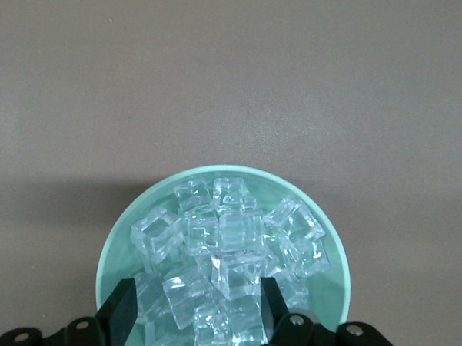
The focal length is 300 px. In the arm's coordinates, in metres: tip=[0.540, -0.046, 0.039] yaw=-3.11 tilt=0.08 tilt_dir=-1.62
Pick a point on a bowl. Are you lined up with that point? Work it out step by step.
Bowl: pixel (116, 250)
Where the gripper would land: (198, 287)
Offset right in the image ≈ -0.043 m
Offset up in the image ≈ 0.023 m
Image right, in the arm's axes = (cos(yaw), sin(yaw)) = (cos(-3.11), sin(-3.11)) = (-1.000, -0.032)
Image up, in the arm's axes = (-sin(yaw), cos(yaw)) = (0.032, -1.000)
Move = offset right × image right + offset up × image up = -0.043 × (-1.000, -0.032) + 0.023 × (0.032, -1.000) = (0.044, -0.022) m
New position = tip + move = (0.540, -0.046) + (0.044, -0.022) = (0.584, -0.068) m
Length of the move = √(0.044² + (-0.022)²) = 0.049 m
Lined up (within 0.02 m)? 0.049 ≥ 0.02, so no
